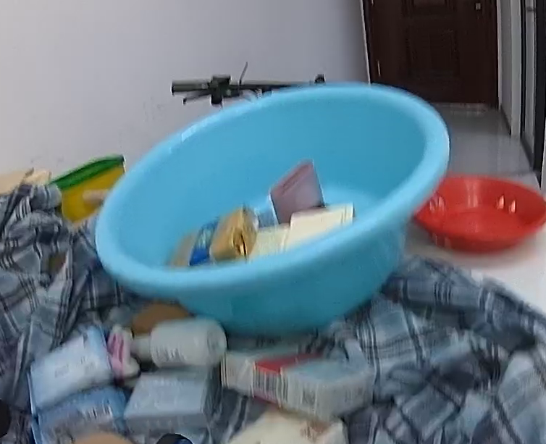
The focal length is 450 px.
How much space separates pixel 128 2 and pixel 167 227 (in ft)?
3.584

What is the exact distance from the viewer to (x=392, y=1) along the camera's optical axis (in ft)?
12.235

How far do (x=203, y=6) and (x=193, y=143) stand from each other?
1.345 metres

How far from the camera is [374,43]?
4.002 metres

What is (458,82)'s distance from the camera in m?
3.857

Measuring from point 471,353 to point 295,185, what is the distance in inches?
9.39

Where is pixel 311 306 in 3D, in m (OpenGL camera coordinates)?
(0.027, -0.061, -0.319)

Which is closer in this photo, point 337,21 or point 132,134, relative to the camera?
point 132,134

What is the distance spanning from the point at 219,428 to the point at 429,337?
162 millimetres

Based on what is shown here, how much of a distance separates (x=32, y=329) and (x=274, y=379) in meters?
0.232

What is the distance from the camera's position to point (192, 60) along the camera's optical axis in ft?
5.111

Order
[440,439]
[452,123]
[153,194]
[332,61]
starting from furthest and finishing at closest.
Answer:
[452,123]
[332,61]
[153,194]
[440,439]

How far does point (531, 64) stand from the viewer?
2.406 meters

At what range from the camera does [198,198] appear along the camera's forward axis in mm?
484

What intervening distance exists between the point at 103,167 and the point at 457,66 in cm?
389.9

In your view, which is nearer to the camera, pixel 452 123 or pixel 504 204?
pixel 504 204

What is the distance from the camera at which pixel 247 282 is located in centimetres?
25.5

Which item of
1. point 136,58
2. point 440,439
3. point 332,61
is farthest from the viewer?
point 332,61

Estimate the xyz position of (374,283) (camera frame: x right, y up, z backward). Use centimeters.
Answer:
(7.9, -4.8, -34.1)

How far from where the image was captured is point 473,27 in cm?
354.2

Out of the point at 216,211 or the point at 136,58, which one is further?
the point at 136,58

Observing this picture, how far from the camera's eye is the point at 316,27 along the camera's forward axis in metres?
2.744

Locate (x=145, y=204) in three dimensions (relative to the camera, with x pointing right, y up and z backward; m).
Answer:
(-0.127, 0.021, -0.432)
